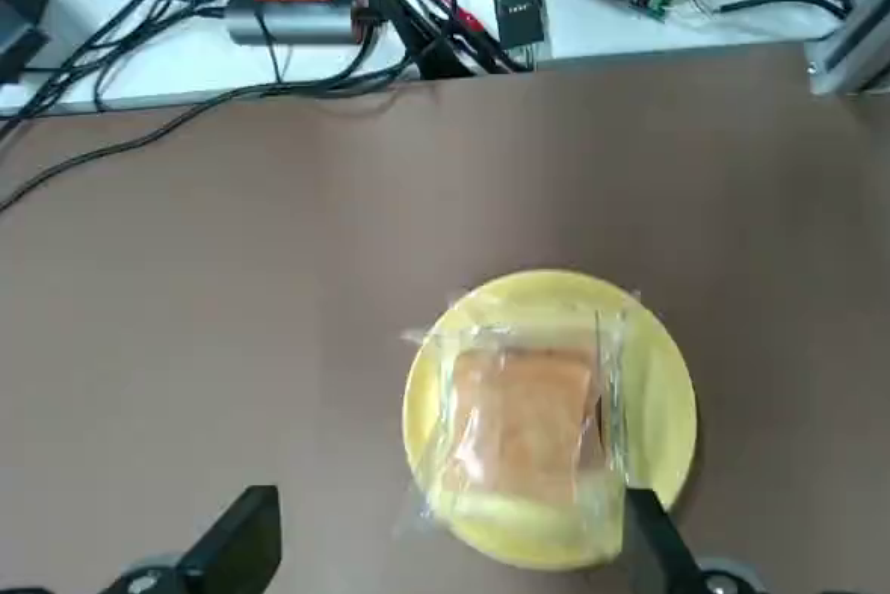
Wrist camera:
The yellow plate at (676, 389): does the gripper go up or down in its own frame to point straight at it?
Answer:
down
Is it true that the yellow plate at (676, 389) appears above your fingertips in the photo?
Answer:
yes
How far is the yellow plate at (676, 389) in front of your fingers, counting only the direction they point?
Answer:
8.6 inches
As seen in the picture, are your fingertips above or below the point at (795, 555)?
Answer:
above
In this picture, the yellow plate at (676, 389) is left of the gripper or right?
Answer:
right
